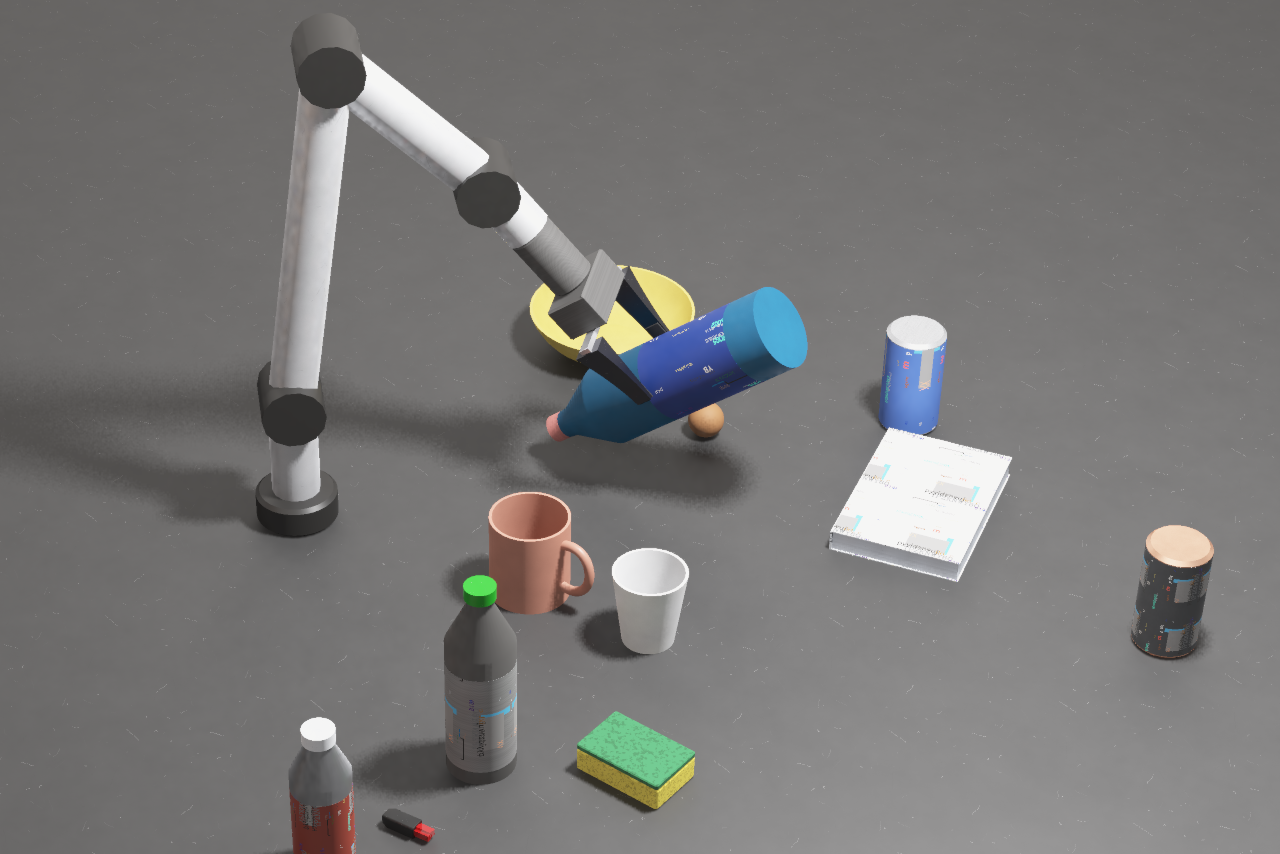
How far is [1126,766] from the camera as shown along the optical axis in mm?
2586

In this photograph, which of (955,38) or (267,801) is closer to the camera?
(267,801)

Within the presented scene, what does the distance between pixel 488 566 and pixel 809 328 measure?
0.58 meters

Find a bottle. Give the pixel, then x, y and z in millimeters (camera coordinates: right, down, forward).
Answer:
(480, 688), at (-145, 237, 2474)

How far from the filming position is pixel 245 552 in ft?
9.25

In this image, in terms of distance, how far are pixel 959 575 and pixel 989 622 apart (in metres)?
0.08

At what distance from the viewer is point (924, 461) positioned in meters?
2.94

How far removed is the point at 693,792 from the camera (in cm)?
254.1

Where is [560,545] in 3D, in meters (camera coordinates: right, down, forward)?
(-0.079, 0.118, 2.717)

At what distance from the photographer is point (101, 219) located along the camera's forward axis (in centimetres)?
335.4

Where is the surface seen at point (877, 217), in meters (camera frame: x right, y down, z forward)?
(0.297, -0.262, 3.408)

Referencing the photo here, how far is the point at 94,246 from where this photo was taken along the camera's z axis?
3.30 meters

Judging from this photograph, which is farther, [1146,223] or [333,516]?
[1146,223]

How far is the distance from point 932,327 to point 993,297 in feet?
1.00

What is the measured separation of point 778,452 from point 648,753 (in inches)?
21.61

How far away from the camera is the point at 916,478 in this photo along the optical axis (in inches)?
114.82

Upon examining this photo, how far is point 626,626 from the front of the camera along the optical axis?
2689 millimetres

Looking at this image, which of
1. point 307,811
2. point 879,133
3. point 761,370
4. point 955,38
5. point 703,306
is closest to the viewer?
point 307,811
